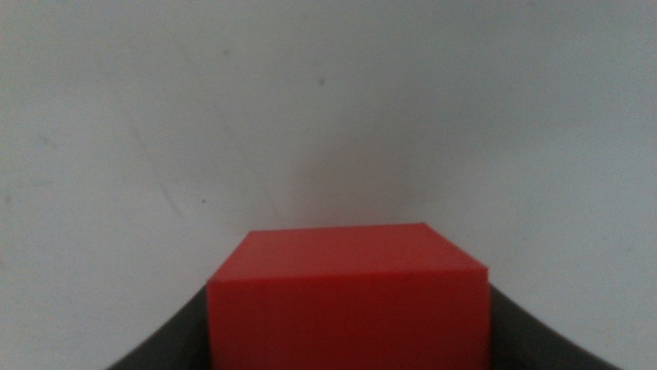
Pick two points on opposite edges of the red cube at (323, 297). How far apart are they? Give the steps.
Real span: about 5.7 cm
Edge pixels: (207, 297), (489, 297)
Span in pixels = 489 - 207 = 282 px
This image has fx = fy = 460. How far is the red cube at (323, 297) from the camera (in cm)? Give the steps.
Distance from the camera = focal length * real span / span in pixels = 460 * 5.7 / 282 = 9.3 cm
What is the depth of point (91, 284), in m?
0.136
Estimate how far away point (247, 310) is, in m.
0.092
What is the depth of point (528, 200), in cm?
14.9
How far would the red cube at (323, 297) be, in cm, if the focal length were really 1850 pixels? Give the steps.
Distance from the camera = focal length * real span / span in pixels = 1850 * 5.7 / 282 = 37.4 cm
